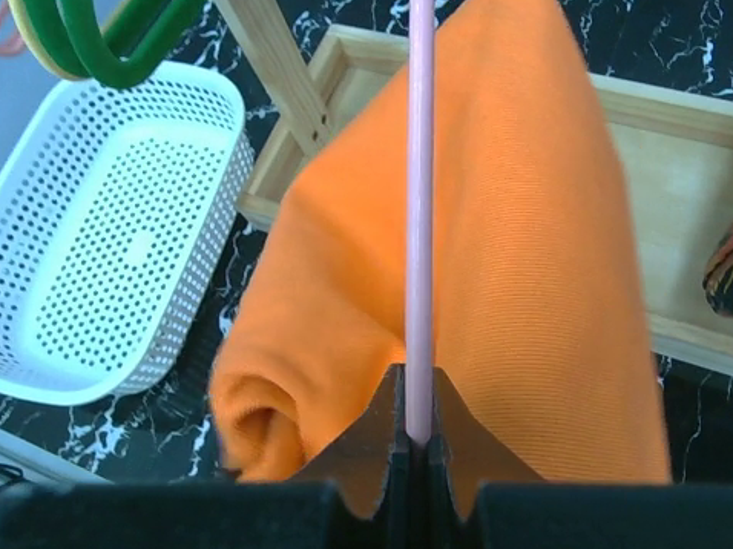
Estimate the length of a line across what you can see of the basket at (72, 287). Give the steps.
Actual size ≈ 35.7 cm
Edges: (19, 397), (185, 65)
Apparent size = √((185 − 19)² + (397 − 65)²) = 371 px
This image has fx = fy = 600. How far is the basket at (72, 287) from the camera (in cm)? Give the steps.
Distance = focal length × actual size ÷ apparent size = 600 × 35.7 ÷ 371 = 57.7 cm
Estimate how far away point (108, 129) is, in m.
0.685
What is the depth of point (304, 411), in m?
0.183
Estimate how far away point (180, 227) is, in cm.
64.4
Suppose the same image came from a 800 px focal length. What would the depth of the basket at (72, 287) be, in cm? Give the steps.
Distance = focal length × actual size ÷ apparent size = 800 × 35.7 ÷ 371 = 77.0 cm
